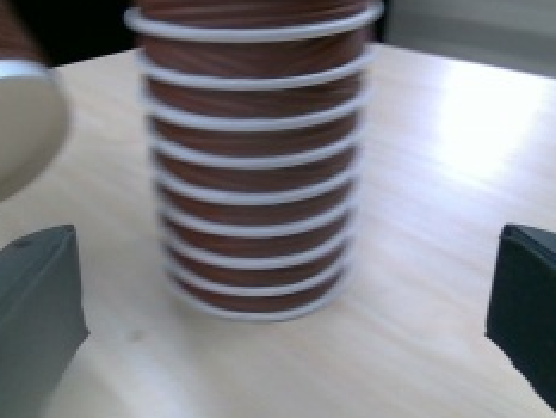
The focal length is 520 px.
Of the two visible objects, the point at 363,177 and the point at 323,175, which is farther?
the point at 363,177

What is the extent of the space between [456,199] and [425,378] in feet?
0.45

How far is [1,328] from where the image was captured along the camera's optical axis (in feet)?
0.21

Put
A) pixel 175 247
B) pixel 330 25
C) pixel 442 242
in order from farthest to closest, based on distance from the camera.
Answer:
1. pixel 442 242
2. pixel 175 247
3. pixel 330 25

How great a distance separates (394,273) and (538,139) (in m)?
0.19

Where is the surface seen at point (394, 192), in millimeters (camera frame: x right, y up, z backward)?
(67, 9, -304)

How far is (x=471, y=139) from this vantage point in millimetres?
368

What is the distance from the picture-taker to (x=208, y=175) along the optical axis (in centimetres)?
18.0

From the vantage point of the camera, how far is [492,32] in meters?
1.57

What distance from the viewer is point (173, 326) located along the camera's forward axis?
8.18 inches

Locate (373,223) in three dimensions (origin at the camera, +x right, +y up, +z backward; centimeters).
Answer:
(4.9, -0.8, -27.6)

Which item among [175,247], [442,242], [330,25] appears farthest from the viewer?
[442,242]

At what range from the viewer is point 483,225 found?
275 mm

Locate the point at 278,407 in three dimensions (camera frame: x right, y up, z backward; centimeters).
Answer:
(0.0, -6.7, -17.5)

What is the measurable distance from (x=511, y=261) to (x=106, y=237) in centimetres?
21.1

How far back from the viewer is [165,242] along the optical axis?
0.21 m

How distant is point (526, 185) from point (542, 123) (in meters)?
0.11

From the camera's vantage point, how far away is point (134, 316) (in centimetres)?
21.2

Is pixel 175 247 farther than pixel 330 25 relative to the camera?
Yes

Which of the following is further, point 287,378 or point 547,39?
point 547,39

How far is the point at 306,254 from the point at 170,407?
0.07 m

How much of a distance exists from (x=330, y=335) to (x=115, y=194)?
0.16 m

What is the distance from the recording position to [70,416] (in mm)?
169
